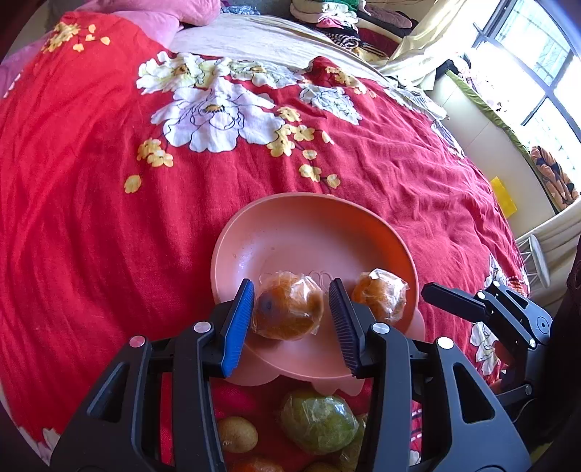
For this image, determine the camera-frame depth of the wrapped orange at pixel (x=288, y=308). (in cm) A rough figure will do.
11 cm
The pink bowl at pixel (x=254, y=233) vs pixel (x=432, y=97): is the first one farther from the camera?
No
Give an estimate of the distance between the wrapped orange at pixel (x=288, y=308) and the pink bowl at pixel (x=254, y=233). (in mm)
61 mm
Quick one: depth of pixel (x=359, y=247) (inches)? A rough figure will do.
7 in
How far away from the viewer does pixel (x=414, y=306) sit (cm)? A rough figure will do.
15 cm
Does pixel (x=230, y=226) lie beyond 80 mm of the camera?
Yes
